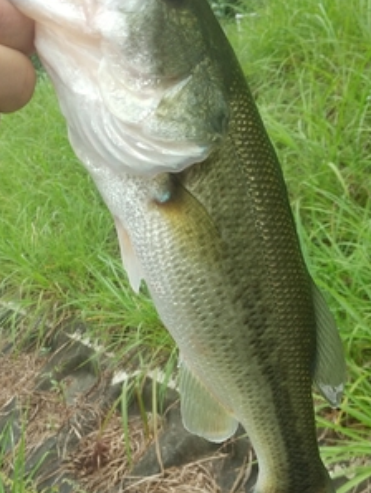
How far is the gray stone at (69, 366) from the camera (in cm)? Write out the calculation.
Opposite edges: (37, 377), (95, 377)
True span ≈ 5.6 cm
Span in pixels = 95 - 37 = 58 px
Focal length ≈ 550 px
Depth = focal length * true span / span in pixels = 550 * 5.6 / 58 = 53.1 cm
